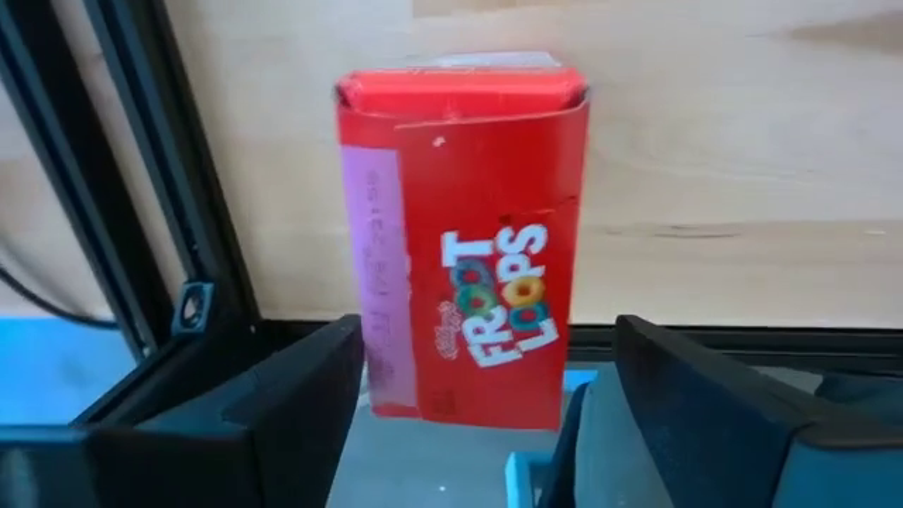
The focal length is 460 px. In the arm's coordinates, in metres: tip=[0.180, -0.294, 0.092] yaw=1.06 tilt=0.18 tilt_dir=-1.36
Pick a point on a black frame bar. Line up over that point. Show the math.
Black frame bar: at (38, 69)
Spot straight below the gripper: (497, 337)
Gap right in the picture ≈ -0.201 m
Gap up in the picture ≈ 0.052 m
Picture right, in the arm's axes = (cos(yaw), sin(yaw)) = (cos(1.06), sin(1.06)) = (0.489, 0.872)
Picture up, in the arm's axes = (-sin(yaw), cos(yaw)) = (-0.872, 0.489)
Move = gap right × picture right + gap up × picture up = -0.201 × (0.489, 0.872) + 0.052 × (-0.872, 0.489) = (-0.144, -0.150) m
Target = tip + move = (0.180, -0.294) + (-0.144, -0.150) = (0.036, -0.444) m
Length of the move = √((-0.144)² + (-0.150)²) = 0.208 m
Already lined up (within 0.02 m)? 0.208 ≥ 0.02, so no
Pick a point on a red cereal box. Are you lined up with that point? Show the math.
Red cereal box: at (462, 127)
Spot straight below the gripper: (497, 337)
Gap right in the picture ≈ -0.007 m
Gap up in the picture ≈ 0.053 m
Picture right, in the arm's axes = (cos(yaw), sin(yaw)) = (cos(1.06), sin(1.06)) = (0.489, 0.872)
Picture up, in the arm's axes = (-sin(yaw), cos(yaw)) = (-0.872, 0.489)
Move = gap right × picture right + gap up × picture up = -0.007 × (0.489, 0.872) + 0.053 × (-0.872, 0.489) = (-0.050, 0.020) m
Target = tip + move = (0.180, -0.294) + (-0.050, 0.020) = (0.130, -0.274) m
Length of the move = √((-0.050)² + 0.020²) = 0.054 m
Lined up (within 0.02 m)? 0.054 ≥ 0.02, so no
